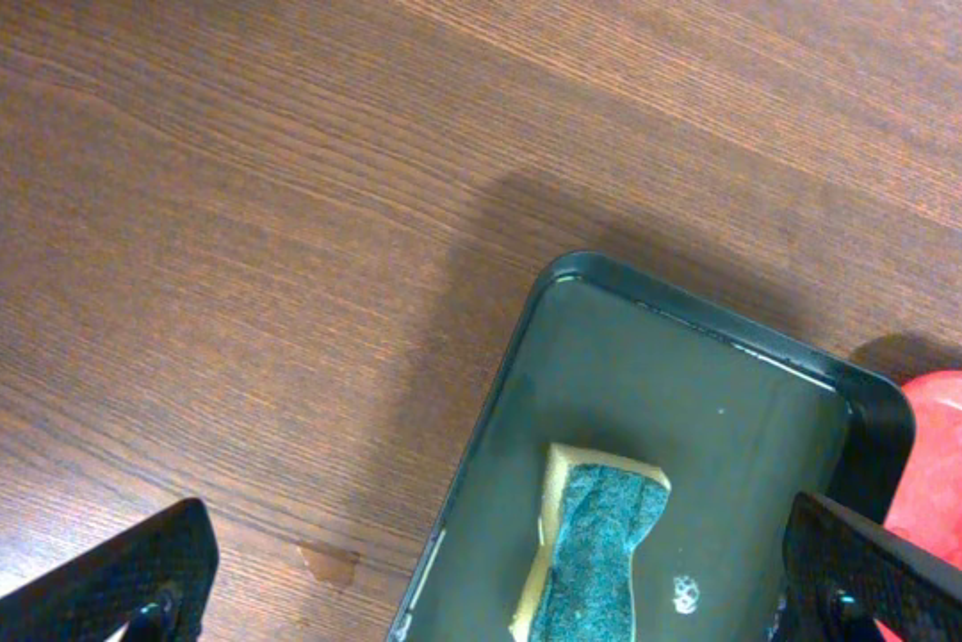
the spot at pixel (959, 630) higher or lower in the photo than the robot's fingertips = lower
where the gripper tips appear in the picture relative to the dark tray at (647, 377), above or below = below
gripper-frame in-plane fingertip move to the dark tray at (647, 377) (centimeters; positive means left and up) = [-7, -8]
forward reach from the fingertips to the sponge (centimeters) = 13
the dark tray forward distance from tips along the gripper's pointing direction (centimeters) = 18
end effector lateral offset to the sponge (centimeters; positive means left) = -5
